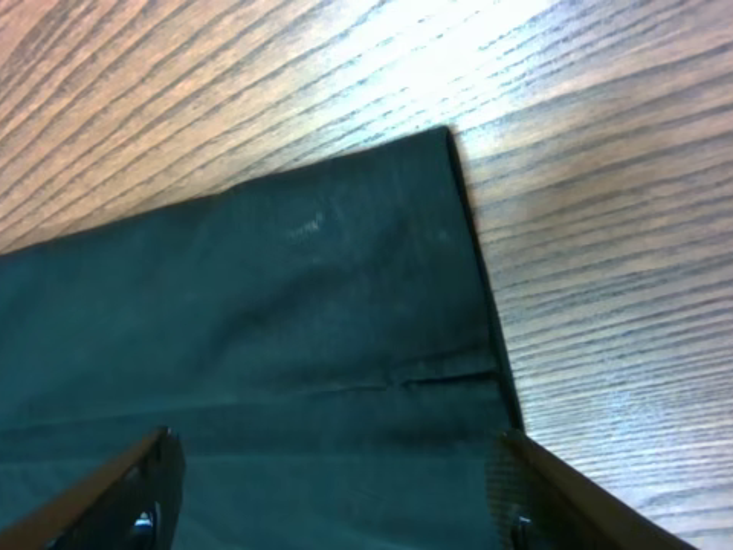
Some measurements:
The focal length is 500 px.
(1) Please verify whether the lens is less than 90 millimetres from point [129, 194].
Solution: no
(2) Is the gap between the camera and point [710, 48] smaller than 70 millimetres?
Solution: no
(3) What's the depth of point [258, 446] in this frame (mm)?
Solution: The depth is 252 millimetres.
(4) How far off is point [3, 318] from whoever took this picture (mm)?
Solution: Close to 274 millimetres.
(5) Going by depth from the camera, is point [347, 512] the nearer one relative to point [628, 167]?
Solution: no
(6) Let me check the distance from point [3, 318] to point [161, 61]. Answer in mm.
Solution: Around 186 millimetres.
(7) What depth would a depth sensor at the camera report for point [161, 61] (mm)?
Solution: Looks like 199 millimetres.
